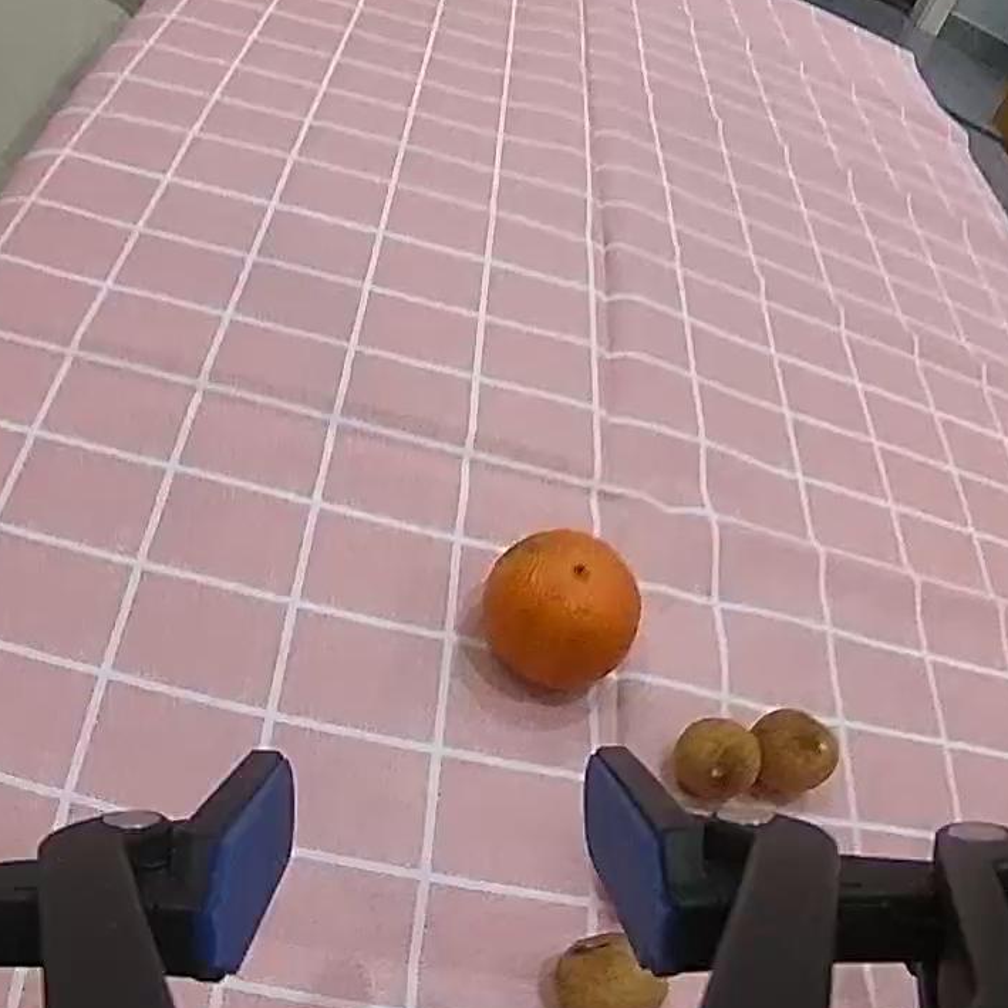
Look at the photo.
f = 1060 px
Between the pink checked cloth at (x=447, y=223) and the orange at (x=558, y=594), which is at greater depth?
The pink checked cloth.
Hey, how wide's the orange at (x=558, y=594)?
4.5 centimeters.
